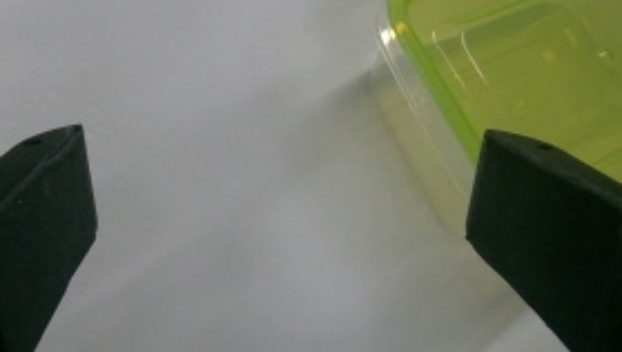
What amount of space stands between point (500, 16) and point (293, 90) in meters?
0.110

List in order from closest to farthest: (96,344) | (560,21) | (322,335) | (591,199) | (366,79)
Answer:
1. (591,199)
2. (96,344)
3. (322,335)
4. (366,79)
5. (560,21)

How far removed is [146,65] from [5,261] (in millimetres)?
127

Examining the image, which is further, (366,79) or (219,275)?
(366,79)

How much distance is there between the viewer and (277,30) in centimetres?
20.4

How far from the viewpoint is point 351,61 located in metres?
0.209

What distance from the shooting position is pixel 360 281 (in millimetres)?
181

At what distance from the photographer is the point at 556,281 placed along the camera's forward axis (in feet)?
0.290

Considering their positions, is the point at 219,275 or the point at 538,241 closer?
the point at 538,241

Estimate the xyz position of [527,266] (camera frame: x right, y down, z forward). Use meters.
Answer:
(0.039, 0.016, 0.094)

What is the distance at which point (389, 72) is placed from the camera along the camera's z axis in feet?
0.701

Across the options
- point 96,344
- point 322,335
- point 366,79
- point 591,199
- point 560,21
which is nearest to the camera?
point 591,199

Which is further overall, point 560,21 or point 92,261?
point 560,21

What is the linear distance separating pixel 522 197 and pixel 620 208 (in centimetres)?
1.8

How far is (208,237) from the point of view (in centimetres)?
16.8

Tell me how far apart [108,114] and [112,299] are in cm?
6.7

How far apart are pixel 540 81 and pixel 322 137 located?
0.362ft

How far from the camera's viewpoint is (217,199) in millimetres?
174

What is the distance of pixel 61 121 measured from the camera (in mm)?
165

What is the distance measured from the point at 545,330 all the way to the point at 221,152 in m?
0.141

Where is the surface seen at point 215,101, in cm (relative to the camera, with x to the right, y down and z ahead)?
(-3.8, -2.9, 18.5)

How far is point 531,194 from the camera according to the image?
0.092m

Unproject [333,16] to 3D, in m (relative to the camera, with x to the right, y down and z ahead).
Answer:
(0.009, -0.070, 0.214)
